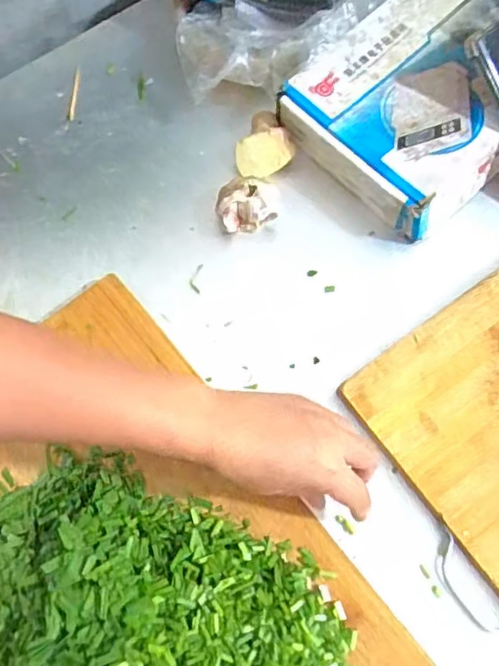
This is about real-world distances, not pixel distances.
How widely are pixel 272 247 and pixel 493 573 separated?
0.307 meters

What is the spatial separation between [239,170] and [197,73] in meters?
0.094

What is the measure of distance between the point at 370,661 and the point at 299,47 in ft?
1.605

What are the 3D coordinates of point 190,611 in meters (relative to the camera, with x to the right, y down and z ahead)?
(-0.039, 0.181, 0.370)

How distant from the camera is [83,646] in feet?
1.181

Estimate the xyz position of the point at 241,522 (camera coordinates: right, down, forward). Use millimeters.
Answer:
(-6, 140, 423)

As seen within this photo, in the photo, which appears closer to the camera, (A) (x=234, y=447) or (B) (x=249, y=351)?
(A) (x=234, y=447)

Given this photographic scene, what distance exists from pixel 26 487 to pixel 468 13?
54.6cm

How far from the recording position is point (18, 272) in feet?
1.679

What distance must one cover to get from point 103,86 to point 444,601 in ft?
1.780

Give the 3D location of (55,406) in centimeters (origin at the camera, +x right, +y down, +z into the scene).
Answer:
(-10.7, 4.0, 31.5)

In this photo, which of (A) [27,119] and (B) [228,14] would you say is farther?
(A) [27,119]

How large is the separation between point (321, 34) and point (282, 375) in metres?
0.297

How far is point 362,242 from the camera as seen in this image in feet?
1.684

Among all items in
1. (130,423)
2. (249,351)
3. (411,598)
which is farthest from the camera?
(249,351)

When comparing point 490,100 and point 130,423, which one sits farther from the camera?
point 490,100

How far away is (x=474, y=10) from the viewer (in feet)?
1.731

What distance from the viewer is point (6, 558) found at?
0.395 metres

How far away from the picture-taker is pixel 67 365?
1.060 feet

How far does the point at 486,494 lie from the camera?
43.0cm

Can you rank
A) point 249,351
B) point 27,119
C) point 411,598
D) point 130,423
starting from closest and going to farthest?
point 130,423, point 411,598, point 249,351, point 27,119

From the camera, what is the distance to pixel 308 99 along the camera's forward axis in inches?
19.76

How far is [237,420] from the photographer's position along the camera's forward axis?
361 mm
